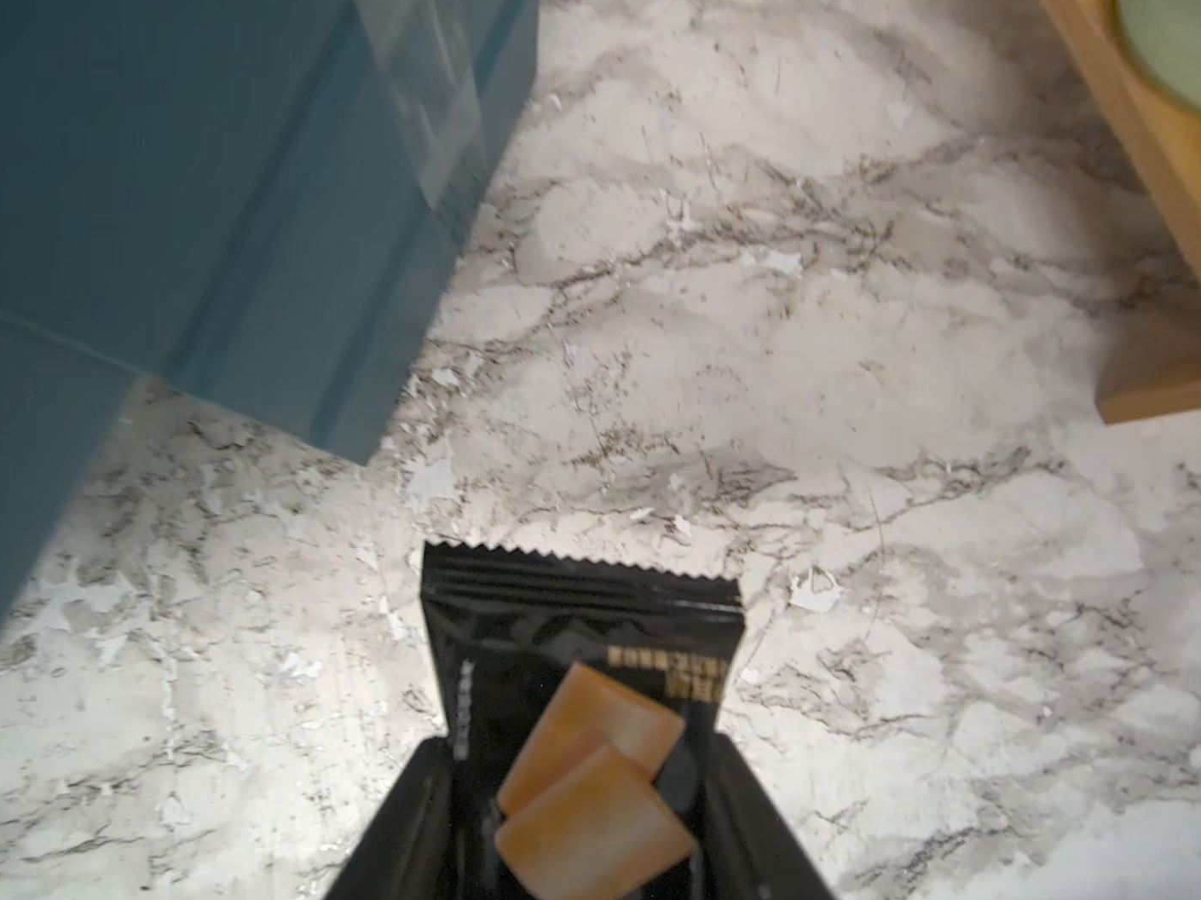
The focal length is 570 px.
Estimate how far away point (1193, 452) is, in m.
0.296
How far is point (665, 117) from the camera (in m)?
0.301
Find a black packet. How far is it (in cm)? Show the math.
Position in the image: (523, 614)
Edge pixels: (452, 754), (709, 754)
Apparent size = 709 - 452 = 257 px
True size ≈ 3.2 cm
Depth = focal length · true size / apparent size = 570 · 3.2 / 257 = 7.1 cm
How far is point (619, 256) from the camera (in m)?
0.289
